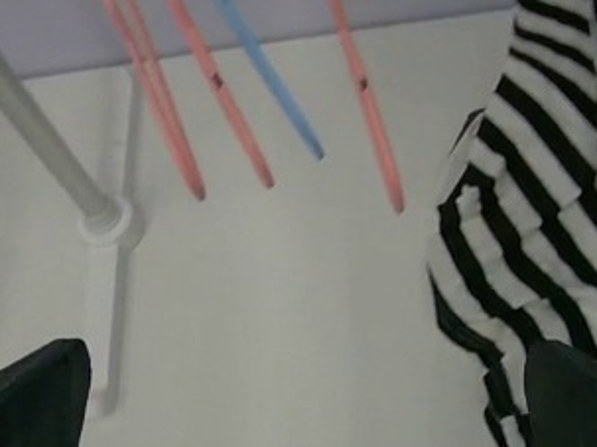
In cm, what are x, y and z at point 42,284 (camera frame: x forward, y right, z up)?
(71.2, -23.6, -5.7)

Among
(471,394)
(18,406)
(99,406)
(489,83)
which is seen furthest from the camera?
(489,83)

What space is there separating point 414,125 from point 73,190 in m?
0.307

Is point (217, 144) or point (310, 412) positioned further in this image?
point (217, 144)

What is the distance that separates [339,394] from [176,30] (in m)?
0.418

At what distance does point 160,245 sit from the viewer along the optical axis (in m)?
0.705

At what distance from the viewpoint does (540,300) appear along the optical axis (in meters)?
0.586

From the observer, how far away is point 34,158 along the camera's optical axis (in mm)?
798

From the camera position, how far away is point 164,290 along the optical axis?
679 millimetres

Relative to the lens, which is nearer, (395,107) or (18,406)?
(18,406)

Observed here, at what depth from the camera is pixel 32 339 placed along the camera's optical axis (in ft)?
2.244

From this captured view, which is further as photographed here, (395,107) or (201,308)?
(395,107)

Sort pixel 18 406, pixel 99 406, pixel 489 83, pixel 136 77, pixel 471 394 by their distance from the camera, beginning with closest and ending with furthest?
pixel 18 406
pixel 471 394
pixel 99 406
pixel 489 83
pixel 136 77

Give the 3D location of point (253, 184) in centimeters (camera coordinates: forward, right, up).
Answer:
(71.7, -4.2, 3.6)

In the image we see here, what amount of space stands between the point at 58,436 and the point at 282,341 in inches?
19.69

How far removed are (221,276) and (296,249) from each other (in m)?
0.070

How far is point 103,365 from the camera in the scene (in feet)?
2.081

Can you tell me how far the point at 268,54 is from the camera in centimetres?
79.9

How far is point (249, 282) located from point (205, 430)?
0.131 meters

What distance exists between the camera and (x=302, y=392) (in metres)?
0.600

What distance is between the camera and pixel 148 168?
75.6 cm

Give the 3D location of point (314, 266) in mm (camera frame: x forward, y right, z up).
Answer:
(657, 14, -37)

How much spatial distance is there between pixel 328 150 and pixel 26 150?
0.322 meters
